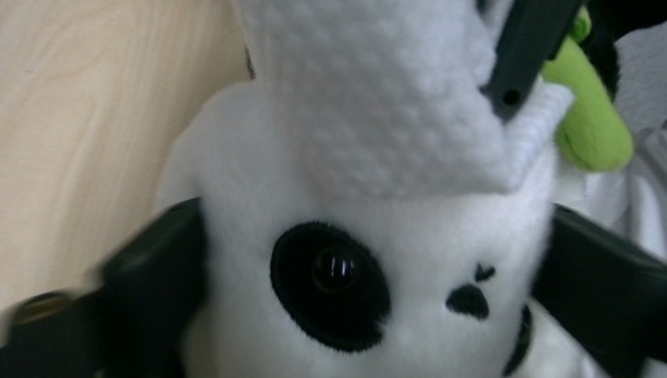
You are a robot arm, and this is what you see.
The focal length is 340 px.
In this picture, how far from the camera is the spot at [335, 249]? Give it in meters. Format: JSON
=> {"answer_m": 0.061}
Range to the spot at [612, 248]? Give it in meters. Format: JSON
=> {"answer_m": 0.058}
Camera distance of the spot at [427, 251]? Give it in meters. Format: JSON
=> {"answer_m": 0.062}
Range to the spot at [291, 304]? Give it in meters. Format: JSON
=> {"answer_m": 0.063}
